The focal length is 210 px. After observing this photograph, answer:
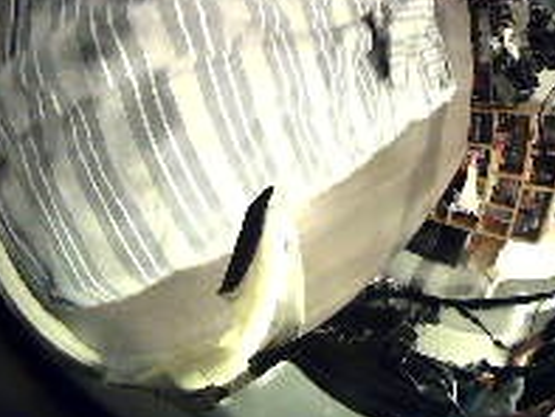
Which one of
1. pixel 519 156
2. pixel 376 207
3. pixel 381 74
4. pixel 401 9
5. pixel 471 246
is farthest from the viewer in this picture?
pixel 471 246

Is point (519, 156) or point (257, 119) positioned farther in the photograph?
point (519, 156)

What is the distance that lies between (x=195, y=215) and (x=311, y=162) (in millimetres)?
124

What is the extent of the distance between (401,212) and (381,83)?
0.298 meters

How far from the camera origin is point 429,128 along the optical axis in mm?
389

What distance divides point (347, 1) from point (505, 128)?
8.386 feet

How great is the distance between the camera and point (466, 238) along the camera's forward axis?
2.103 meters

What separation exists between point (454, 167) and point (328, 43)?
2.422ft

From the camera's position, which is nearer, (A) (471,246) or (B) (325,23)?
(B) (325,23)

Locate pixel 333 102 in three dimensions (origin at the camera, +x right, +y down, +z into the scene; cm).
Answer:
(5.9, -11.1, 20.7)

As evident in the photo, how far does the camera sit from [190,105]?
0.477 ft

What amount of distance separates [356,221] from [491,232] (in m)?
2.707

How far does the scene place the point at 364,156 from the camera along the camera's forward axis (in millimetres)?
270

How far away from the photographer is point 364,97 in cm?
22.9

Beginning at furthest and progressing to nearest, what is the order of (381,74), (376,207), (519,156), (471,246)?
(471,246) → (519,156) → (376,207) → (381,74)

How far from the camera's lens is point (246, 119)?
0.171m

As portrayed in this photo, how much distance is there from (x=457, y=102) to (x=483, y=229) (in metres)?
2.372

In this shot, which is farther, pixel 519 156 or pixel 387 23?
pixel 519 156

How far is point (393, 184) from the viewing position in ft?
1.198

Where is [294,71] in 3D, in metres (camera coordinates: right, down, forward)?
(0.011, -0.122, 0.168)

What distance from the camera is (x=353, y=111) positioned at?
228 millimetres

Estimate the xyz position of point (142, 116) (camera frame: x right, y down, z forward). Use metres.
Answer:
(-0.099, -0.051, 0.134)

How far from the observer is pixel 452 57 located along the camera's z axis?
1.186 feet
